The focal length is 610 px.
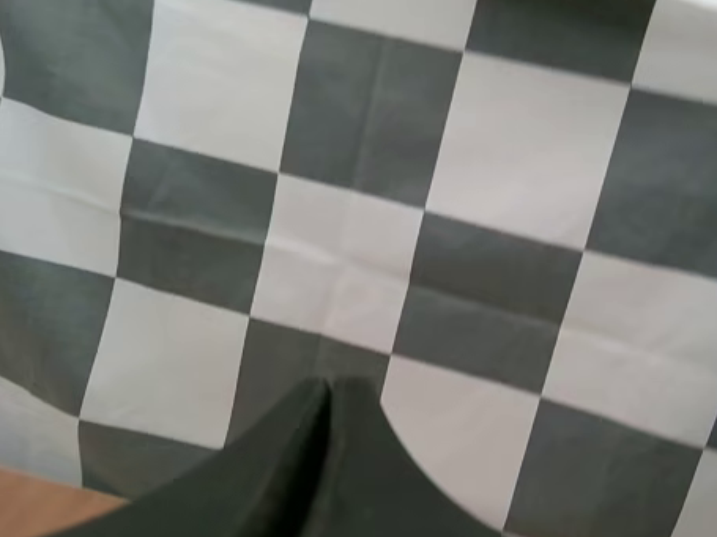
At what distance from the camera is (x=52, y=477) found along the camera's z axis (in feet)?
2.409

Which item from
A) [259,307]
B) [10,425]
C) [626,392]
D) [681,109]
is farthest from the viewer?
[10,425]

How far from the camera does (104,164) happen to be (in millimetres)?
651

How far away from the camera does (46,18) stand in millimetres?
625

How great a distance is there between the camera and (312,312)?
0.653 m

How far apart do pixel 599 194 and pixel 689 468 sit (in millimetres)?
282

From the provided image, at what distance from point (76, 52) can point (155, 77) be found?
0.085 meters

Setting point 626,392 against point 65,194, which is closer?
point 626,392

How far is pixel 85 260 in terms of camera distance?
678 mm

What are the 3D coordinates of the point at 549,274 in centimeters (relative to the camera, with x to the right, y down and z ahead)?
(18.4, 0.6, 57.7)

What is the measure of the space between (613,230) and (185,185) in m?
0.431

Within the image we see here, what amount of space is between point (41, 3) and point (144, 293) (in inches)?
12.32

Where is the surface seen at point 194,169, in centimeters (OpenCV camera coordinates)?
(-16.9, -10.4, 64.2)

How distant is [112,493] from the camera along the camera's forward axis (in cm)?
71.0

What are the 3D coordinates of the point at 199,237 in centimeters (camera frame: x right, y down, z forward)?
(-16.6, -3.4, 65.6)

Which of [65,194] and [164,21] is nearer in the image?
[164,21]

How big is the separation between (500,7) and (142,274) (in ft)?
1.504

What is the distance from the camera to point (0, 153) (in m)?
0.661

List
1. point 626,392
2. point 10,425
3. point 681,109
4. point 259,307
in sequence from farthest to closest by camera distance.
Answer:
point 10,425, point 259,307, point 626,392, point 681,109

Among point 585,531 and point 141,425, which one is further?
point 141,425

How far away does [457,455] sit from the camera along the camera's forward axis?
0.642 metres

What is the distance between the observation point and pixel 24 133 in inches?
25.78

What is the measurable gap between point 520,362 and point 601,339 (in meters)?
0.082
